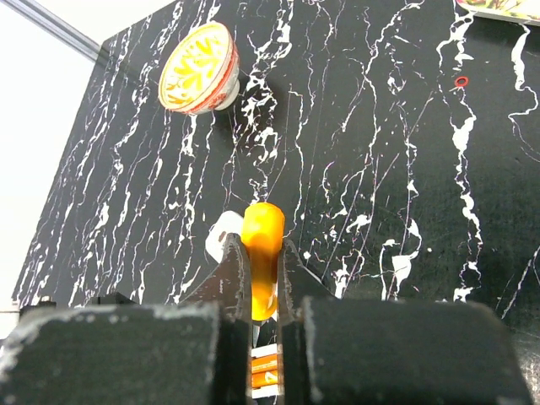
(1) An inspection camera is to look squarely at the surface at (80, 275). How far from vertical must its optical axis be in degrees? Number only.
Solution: 0
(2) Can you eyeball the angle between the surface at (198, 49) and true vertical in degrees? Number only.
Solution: 25
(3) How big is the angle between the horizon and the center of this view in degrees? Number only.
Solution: 50
